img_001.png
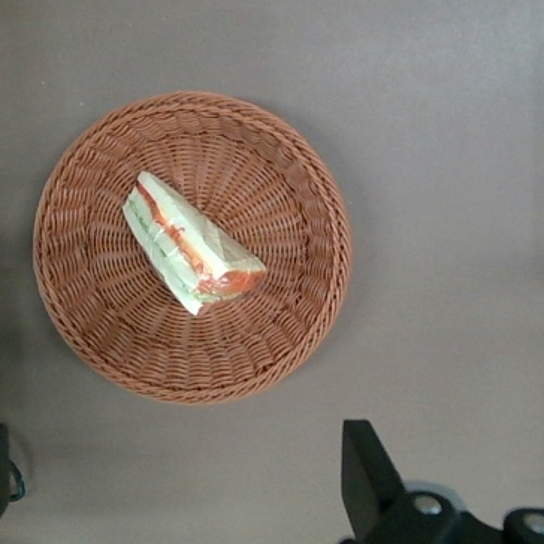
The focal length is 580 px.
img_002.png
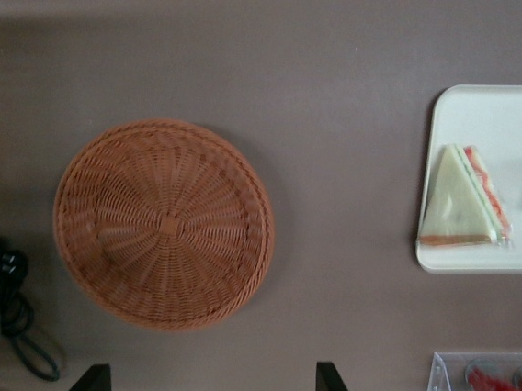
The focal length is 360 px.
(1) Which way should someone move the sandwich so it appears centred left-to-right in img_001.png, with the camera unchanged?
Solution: Right.
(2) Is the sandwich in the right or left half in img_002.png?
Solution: Right.
